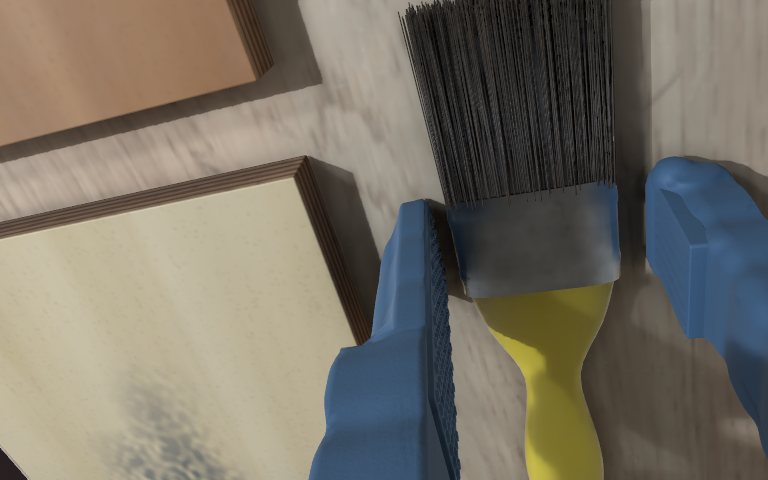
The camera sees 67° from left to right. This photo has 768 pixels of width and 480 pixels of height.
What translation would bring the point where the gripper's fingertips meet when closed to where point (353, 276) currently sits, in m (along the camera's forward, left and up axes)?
(0.013, 0.031, -0.013)

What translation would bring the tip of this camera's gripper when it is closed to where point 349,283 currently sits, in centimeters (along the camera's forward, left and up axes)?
(0.9, 3.2, -1.5)

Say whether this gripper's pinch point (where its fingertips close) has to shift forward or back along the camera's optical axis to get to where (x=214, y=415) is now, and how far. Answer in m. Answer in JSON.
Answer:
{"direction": "forward", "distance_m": 0.034}

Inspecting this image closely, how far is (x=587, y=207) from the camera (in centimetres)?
17.2

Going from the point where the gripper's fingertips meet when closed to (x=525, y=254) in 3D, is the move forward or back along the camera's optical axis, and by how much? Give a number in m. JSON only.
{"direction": "back", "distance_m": 0.019}

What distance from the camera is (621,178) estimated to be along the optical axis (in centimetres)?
18.4

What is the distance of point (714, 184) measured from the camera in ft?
0.530

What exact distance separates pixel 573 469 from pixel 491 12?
181 millimetres

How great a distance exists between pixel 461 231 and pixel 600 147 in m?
0.048

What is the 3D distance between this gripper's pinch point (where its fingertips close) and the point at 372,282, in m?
0.031

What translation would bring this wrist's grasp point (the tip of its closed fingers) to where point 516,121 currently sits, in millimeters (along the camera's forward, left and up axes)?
(-41, -18, 34)

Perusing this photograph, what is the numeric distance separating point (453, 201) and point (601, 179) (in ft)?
0.142

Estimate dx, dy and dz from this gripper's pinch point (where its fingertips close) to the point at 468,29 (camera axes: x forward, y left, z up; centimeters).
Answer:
(-5.1, -0.3, 5.6)

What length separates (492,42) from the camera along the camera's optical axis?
155mm

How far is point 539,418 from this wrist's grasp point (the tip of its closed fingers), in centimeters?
8.3

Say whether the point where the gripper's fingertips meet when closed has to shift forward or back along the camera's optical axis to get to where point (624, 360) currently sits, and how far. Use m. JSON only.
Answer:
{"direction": "forward", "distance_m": 0.020}

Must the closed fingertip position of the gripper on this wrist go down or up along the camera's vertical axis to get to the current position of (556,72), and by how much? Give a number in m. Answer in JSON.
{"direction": "up", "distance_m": 0.046}

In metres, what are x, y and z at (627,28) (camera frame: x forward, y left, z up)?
(0.161, -0.068, 0.059)

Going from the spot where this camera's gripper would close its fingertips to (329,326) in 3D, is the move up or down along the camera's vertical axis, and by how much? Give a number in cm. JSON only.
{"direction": "down", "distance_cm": 3.0}

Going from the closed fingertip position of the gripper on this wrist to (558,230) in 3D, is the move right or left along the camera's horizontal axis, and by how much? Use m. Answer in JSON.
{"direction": "right", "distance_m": 0.034}
